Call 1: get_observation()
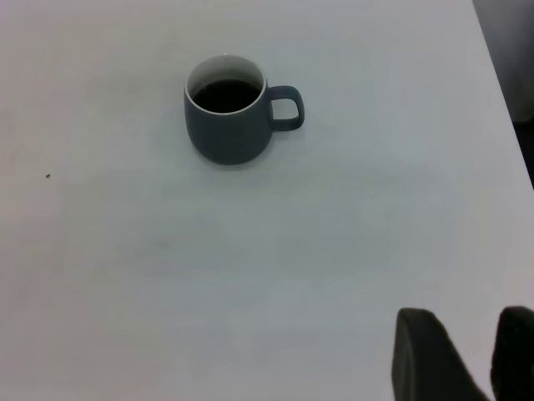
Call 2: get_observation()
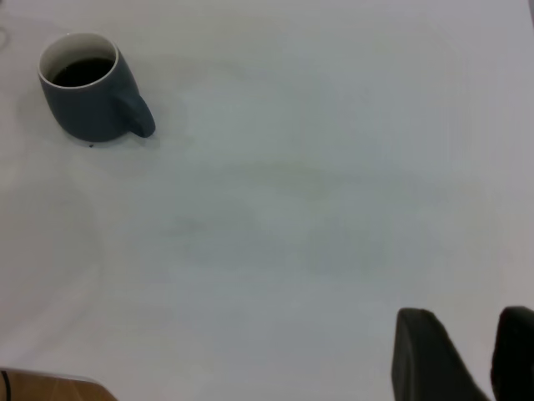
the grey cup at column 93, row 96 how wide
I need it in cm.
I'd estimate 9.6cm.

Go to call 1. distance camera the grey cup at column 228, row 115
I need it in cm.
Somewhere near 49.4cm.

